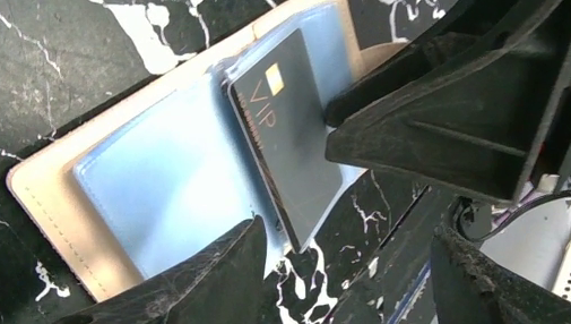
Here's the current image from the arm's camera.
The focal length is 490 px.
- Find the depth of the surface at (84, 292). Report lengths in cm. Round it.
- 17 centimetres
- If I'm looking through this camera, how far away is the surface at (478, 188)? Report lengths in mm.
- 190 millimetres
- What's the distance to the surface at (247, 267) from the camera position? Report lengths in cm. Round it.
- 12 centimetres
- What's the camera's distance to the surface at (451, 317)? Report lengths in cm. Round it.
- 10 centimetres
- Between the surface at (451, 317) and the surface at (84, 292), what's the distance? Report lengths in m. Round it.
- 0.12 metres
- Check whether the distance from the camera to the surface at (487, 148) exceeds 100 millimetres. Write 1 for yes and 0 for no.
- 1
